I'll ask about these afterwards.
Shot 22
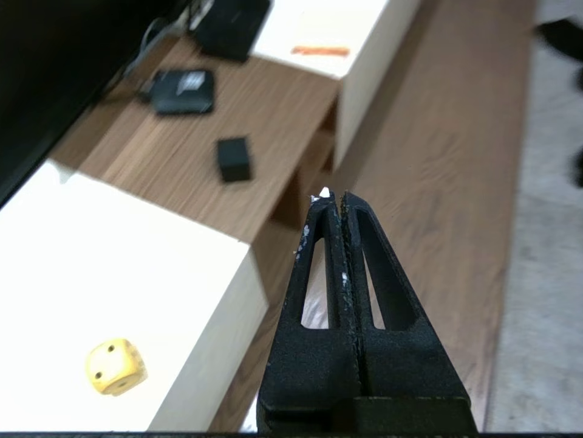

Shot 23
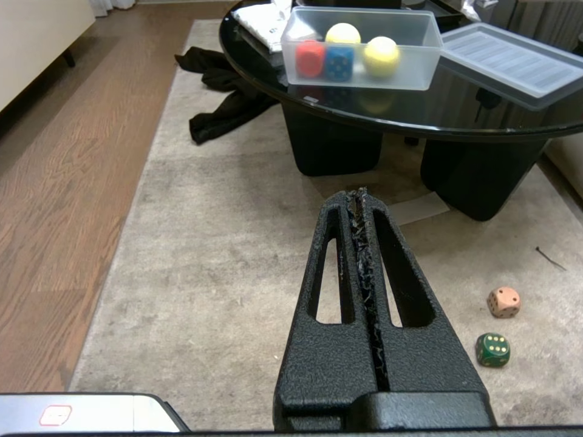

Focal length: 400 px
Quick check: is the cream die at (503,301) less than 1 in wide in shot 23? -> No.
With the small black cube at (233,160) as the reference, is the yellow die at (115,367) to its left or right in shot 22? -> Left.
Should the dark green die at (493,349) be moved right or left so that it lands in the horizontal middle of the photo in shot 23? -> Left.
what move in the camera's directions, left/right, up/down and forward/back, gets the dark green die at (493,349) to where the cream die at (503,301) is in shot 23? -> 2.2 in to the right, then 2.8 in up, then 3.2 in forward.
